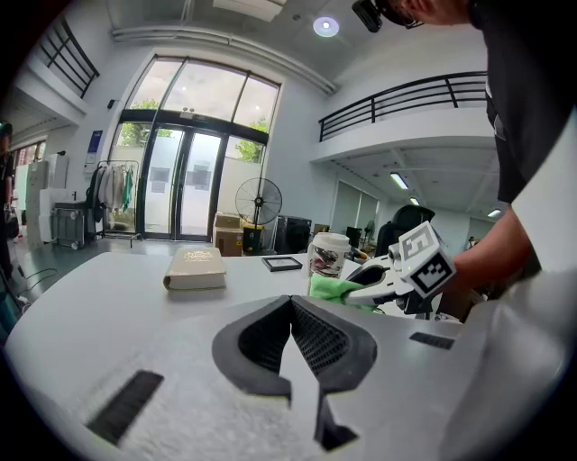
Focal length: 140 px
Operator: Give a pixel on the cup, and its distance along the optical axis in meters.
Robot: (329,253), 0.28 metres
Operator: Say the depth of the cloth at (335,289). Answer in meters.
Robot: 0.24 metres
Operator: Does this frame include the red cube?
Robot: no
